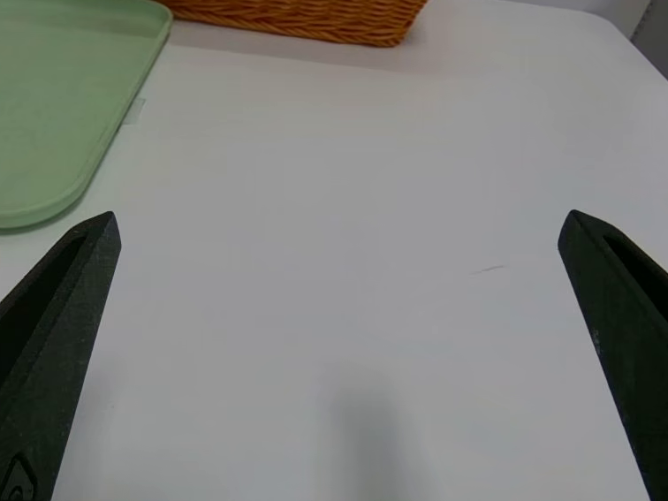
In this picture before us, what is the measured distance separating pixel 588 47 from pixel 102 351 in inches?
19.81

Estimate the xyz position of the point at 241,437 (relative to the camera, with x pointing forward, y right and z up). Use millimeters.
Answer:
(194, -32, -64)

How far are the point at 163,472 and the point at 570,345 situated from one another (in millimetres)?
174

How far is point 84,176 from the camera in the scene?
0.28 meters

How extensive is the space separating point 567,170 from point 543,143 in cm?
3.0

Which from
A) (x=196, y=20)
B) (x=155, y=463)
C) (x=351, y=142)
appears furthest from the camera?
(x=196, y=20)

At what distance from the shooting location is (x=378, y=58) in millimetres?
443

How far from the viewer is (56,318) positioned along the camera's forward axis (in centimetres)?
8.4

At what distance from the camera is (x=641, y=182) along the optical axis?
0.36 m

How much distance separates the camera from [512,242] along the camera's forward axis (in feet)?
0.98

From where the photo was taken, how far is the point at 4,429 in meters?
0.07

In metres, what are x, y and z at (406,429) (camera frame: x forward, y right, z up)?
(0.207, 0.025, -0.064)

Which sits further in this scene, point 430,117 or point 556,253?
point 430,117

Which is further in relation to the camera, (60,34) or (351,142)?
(60,34)

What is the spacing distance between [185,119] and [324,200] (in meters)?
0.11

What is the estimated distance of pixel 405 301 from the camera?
0.839ft

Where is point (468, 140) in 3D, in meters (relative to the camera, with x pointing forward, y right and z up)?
(0.371, 0.084, 0.069)

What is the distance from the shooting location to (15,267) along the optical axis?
0.23 m

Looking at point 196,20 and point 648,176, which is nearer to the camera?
point 648,176

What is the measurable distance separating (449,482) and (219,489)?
77 millimetres

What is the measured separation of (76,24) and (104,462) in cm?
35.0

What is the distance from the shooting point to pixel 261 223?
280 millimetres

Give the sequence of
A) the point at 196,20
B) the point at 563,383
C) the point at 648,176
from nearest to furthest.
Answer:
the point at 563,383, the point at 648,176, the point at 196,20
